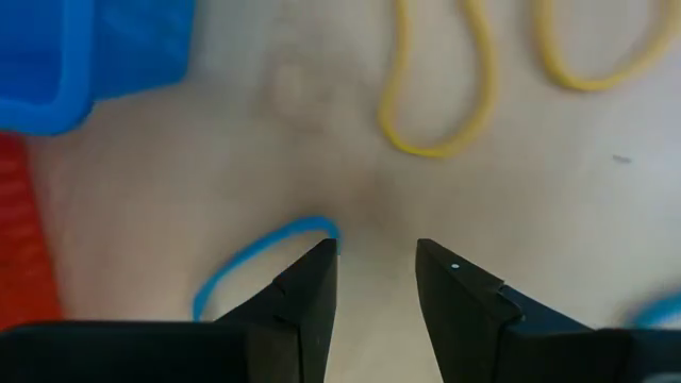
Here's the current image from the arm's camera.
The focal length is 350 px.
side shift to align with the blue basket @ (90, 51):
5.0cm left
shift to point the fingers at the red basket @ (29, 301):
11.8cm left / 1.9cm down
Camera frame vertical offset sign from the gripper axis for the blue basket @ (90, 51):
up
